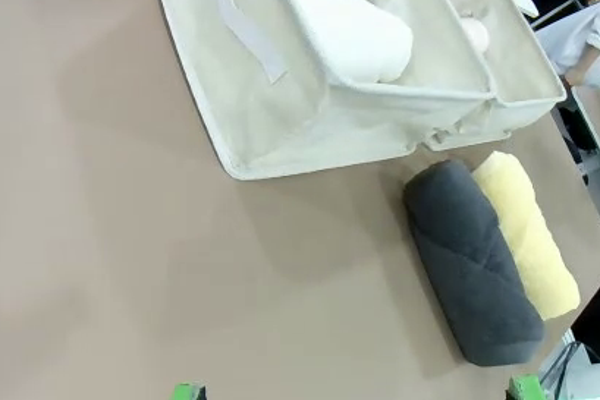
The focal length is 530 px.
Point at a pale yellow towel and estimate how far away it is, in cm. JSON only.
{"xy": [502, 179], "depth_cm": 64.0}
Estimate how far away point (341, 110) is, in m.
0.390
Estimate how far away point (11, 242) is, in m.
0.284
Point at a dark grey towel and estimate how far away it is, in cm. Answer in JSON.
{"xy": [465, 257], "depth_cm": 51.5}
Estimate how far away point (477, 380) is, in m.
0.559
